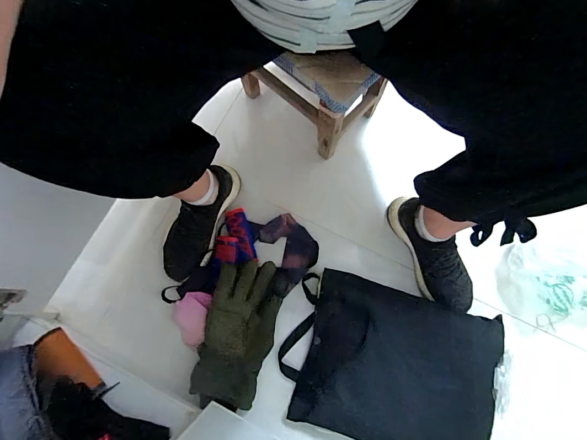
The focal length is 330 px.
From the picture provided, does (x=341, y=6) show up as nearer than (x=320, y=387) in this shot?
Yes

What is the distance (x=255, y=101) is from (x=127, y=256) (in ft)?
1.48

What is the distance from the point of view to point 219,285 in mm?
629

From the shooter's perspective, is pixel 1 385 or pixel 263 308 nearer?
pixel 1 385

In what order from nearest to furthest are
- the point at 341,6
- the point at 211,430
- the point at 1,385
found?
the point at 341,6
the point at 1,385
the point at 211,430

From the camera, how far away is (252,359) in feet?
1.96

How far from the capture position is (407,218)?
2.068ft

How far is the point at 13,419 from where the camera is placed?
0.42 m

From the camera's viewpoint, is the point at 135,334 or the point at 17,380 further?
the point at 135,334

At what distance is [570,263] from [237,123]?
80.3cm

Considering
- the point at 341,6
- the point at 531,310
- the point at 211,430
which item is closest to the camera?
the point at 341,6

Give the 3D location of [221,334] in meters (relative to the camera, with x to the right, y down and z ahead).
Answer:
(-0.130, 0.208, 0.602)

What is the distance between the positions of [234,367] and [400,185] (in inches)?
20.92

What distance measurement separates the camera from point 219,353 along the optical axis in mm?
591

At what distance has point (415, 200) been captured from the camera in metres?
0.63

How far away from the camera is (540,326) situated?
2.149 feet

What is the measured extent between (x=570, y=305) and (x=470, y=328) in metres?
0.18

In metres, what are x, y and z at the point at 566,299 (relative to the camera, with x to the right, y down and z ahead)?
(0.490, 0.143, 0.598)

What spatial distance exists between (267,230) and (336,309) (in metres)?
0.21

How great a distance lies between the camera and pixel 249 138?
0.80 meters

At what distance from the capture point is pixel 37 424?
42.7cm

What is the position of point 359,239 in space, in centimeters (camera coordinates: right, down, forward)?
(14.4, 4.2, 71.9)

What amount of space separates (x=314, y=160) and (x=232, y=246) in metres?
0.29
